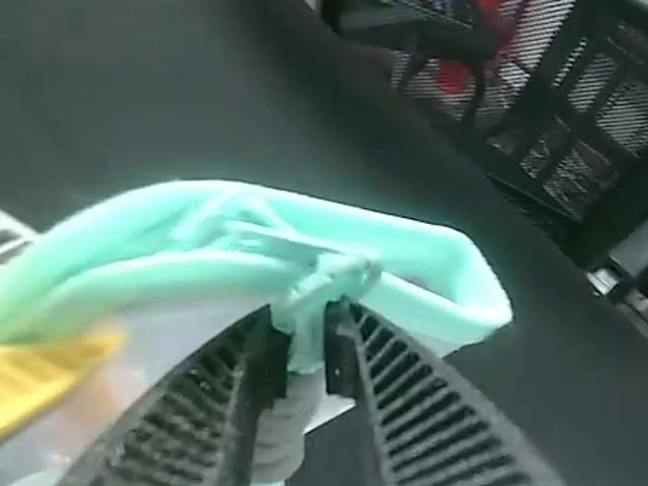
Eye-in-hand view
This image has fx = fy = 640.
Q: Guess how far pixel 64,0 is from the lens.
1) 27.3 inches
2) 19.4 inches
A: 2
Q: For this image, determine the depth of pixel 540,298.
1) 16.6 inches
2) 10.1 inches
A: 1
Q: need distance pixel 288,87 to pixel 208,76
1) 2.4 inches
2) 1.4 inches
A: 1
Q: What distance separates pixel 208,76 from the camera?
1) 18.9 inches
2) 8.7 inches
A: 1
Q: Which one is deeper in the image, pixel 94,164 or pixel 288,87?
1) pixel 94,164
2) pixel 288,87
A: 2
Q: how far is it pixel 382,459 to pixel 353,151
1) 7.1 inches
2) 15.4 inches
A: 2
